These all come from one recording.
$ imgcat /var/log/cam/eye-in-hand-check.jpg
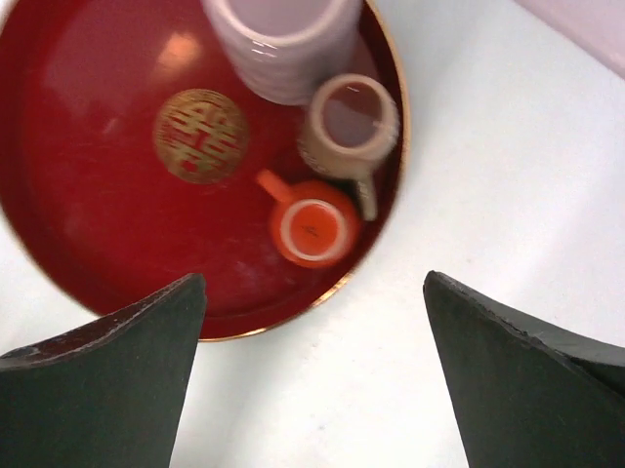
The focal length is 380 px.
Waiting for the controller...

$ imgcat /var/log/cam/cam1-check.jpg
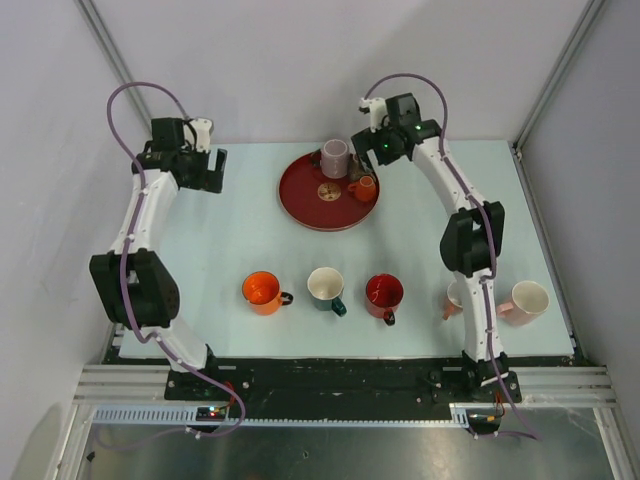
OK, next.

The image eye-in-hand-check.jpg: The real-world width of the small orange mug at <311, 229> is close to 6.0 cm.
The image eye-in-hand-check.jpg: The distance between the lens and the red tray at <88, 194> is 29.0 cm.
